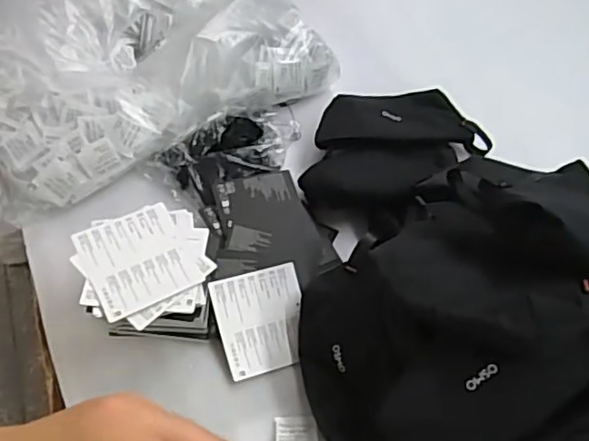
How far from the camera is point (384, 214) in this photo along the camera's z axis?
664 millimetres

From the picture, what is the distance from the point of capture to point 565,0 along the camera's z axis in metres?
1.072

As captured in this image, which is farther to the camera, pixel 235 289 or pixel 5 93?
pixel 5 93

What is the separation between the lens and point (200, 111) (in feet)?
2.403

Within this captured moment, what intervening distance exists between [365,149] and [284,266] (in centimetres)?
18.5

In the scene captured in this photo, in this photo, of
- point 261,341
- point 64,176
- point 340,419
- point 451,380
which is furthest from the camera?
point 64,176

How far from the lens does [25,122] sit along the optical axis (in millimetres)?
693

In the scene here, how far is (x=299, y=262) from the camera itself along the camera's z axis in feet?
2.089

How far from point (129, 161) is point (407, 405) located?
1.380 feet

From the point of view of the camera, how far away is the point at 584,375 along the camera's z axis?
43.4 centimetres

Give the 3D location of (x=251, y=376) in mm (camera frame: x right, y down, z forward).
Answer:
(-42, 151, 596)

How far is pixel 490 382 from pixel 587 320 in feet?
0.268

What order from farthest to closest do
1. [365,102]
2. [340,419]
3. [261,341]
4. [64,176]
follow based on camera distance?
[365,102], [64,176], [261,341], [340,419]

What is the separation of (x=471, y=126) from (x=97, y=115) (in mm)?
439

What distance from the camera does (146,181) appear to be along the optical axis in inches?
28.27

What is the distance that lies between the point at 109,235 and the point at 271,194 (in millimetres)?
185

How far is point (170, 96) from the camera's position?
711 millimetres

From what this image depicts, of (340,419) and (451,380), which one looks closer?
(451,380)

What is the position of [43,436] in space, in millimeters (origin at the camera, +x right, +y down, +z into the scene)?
(-103, 89, 255)

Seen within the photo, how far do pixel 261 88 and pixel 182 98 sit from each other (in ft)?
0.332

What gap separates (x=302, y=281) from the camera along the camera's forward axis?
0.637 m

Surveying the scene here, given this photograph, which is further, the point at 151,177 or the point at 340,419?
the point at 151,177

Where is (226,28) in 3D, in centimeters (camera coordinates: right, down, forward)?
(-8.0, -22.8, 74.3)
